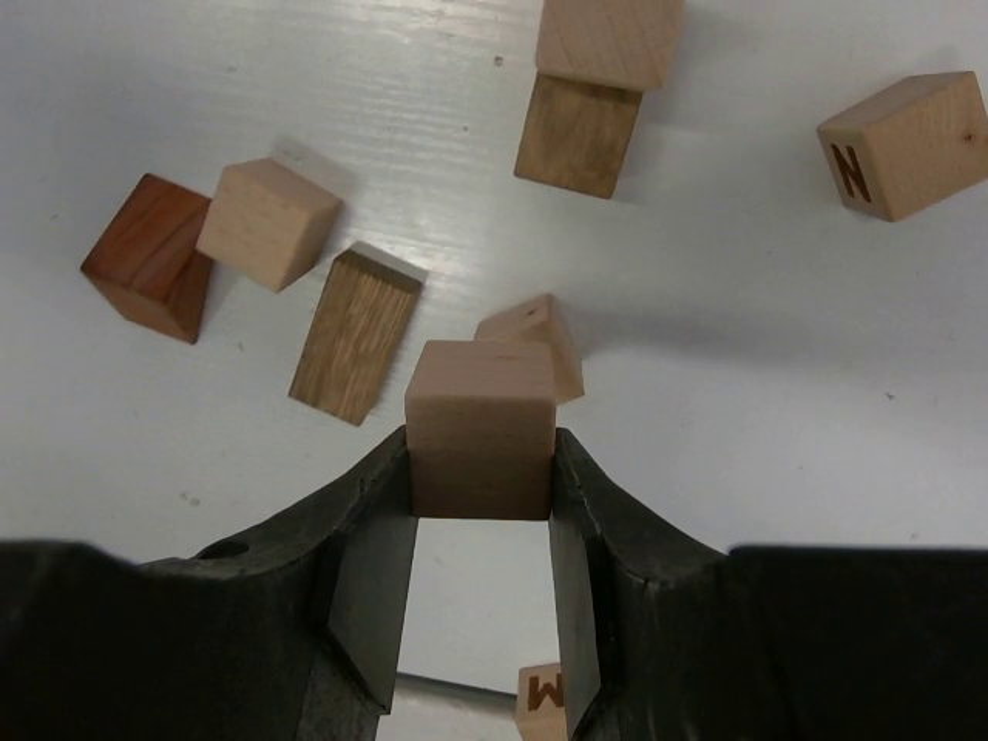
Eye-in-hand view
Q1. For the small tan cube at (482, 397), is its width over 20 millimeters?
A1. yep

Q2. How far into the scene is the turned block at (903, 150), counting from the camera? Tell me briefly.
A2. Looks like 164 millimeters.

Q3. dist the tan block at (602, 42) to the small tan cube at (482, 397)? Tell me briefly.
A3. Just about 83 millimeters.

